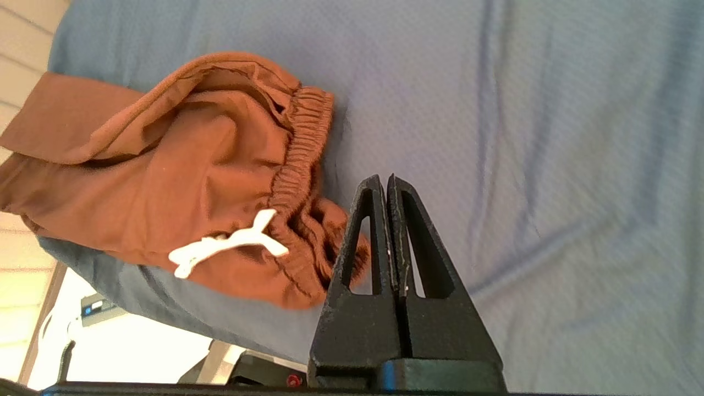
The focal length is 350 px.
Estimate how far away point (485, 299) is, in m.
0.286
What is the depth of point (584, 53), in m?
0.296
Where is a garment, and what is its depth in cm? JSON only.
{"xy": [140, 172], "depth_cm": 38.1}
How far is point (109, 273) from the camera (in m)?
0.458
